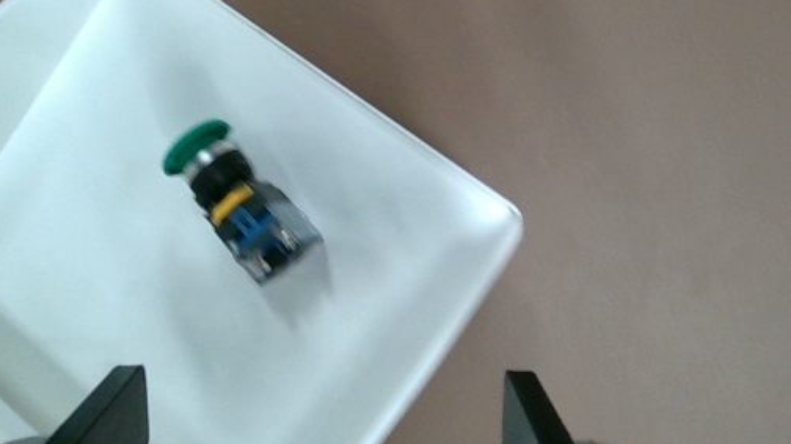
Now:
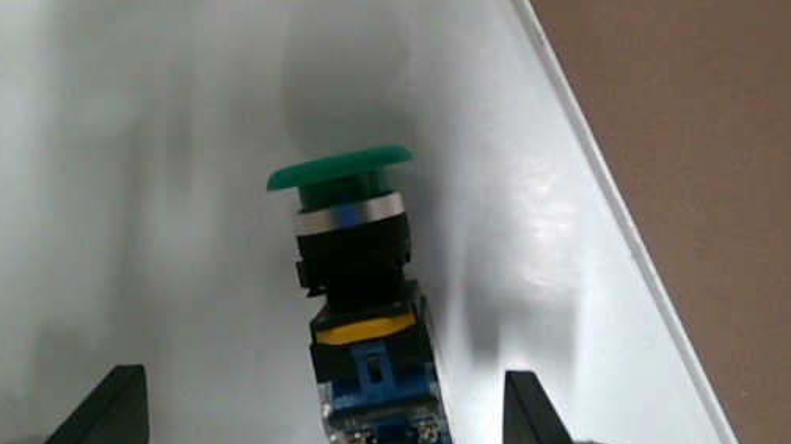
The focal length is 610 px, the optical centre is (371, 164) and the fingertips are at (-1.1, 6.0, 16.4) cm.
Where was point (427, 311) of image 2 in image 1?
[270, 188]
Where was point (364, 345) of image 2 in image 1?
[234, 213]
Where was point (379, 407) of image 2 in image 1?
[257, 239]
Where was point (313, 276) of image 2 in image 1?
[203, 199]
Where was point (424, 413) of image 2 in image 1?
[278, 230]
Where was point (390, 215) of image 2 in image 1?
[227, 151]
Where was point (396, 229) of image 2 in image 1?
[232, 157]
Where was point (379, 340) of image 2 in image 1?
[239, 207]
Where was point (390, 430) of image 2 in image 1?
[269, 249]
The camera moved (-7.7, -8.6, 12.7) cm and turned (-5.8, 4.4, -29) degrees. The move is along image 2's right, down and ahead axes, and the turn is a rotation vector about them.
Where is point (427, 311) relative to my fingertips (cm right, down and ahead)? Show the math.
In image 1: (270, 188)
Lens distortion: small
With the camera's turn undone = (270, 188) rotated by (5.8, -4.4, 29) degrees = (239, 64)
Disparity in y = 64 − 311 = -247 px
Pixels from centre = 64 − 164 = -100 px
Depth = (focal length × move down − pixels from centre × move ahead) / disparity = (610 × (-8.6) − (-100) × 12.7) / (-247) = (-5246 − (-1270)) / (-247) = -3976 / (-247) = 16.1 cm
Right of the camera = (x − centre x) × depth / focal length = (427 − 371) × 16.1 / 610 = 1.5 cm
Down from the camera = (y − centre y) × depth / focal length = (311 − 164) × 16.1 / 610 = 3.9 cm
Offset = (right, down, depth) − fingertips = (1.5, 3.9, 16.1) − (-1.1, 6.0, 16.4) = (2.6, -2.1, -0.3) cm
Is that point where the fingertips would close? no
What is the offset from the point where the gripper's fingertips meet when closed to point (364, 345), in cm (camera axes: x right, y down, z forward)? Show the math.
In image 1: (234, 213)
Lens distortion: small
With the camera's turn undone = (234, 213) rotated by (5.8, -4.4, 29) degrees = (194, 68)
Disparity in y = 68 − 345 = -277 px
Pixels from centre = 68 − 164 = -96 px
Depth = (focal length × move down − pixels from centre × move ahead) / disparity = (610 × (-8.6) − (-96) × 12.7) / (-277) = (-5246 − (-1219.2)) / (-277) = -4026.8 / (-277) = 14.5 cm
Right of the camera = (x − centre x) × depth / focal length = (364 − 371) × 14.5 / 610 = -0.2 cm
Down from the camera = (y − centre y) × depth / focal length = (345 − 164) × 14.5 / 610 = 4.3 cm
Offset = (right, down, depth) − fingertips = (-0.2, 4.3, 14.5) − (-1.1, 6.0, 16.4) = (0.9, -1.7, -1.9) cm
Is that point where the fingertips would close? no
